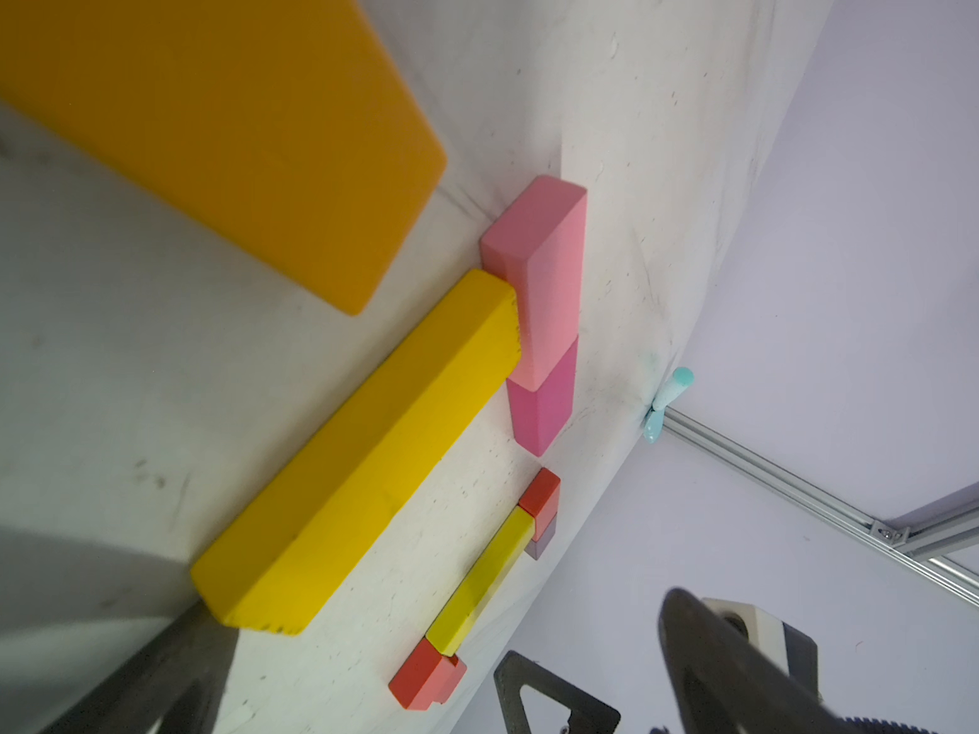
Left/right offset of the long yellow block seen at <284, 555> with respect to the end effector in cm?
Roughly 3 centimeters to the left for the long yellow block seen at <284, 555>.
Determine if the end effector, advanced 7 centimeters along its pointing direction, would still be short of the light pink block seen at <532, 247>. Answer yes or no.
no
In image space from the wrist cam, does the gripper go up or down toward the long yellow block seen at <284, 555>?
Move up in the image.
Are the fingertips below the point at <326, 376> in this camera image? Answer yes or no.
Yes.
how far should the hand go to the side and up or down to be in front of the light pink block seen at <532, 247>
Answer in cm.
Shift 2 centimeters to the right and 7 centimeters up.
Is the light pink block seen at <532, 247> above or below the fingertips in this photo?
In the photo, the light pink block seen at <532, 247> is above the fingertips.
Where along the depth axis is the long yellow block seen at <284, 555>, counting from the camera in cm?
It's 8 centimeters away.
